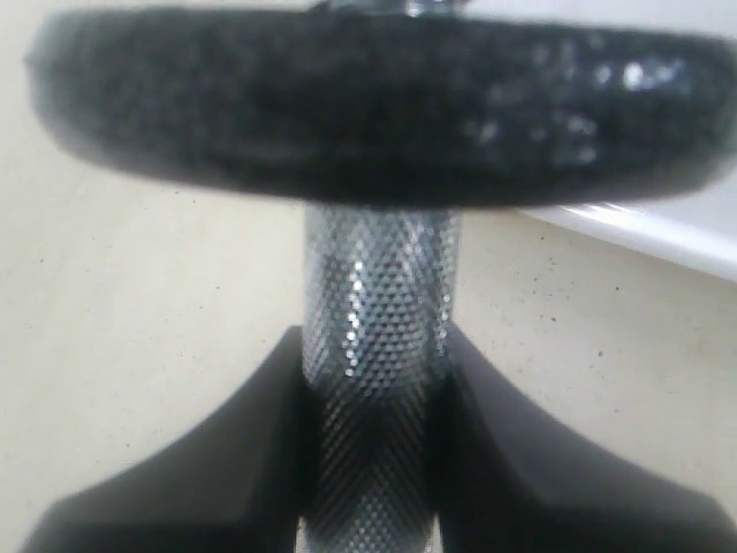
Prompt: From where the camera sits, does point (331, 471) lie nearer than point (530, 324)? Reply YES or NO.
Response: YES

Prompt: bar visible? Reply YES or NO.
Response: YES

